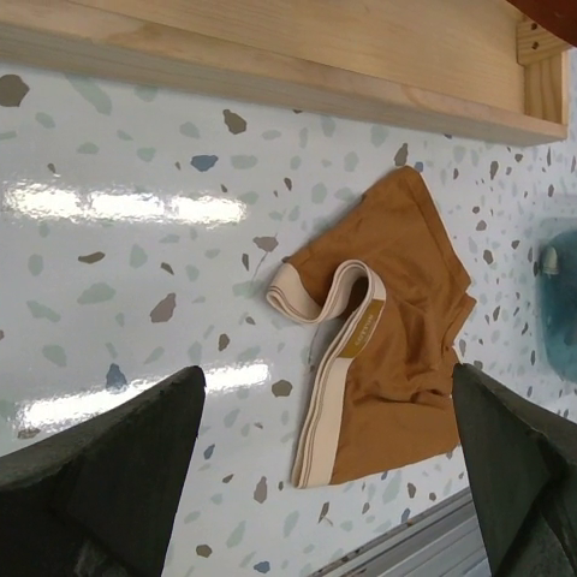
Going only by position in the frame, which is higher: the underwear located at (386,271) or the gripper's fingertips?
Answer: the underwear located at (386,271)
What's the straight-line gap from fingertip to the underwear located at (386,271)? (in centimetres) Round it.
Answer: 28 centimetres
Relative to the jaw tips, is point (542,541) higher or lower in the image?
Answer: lower
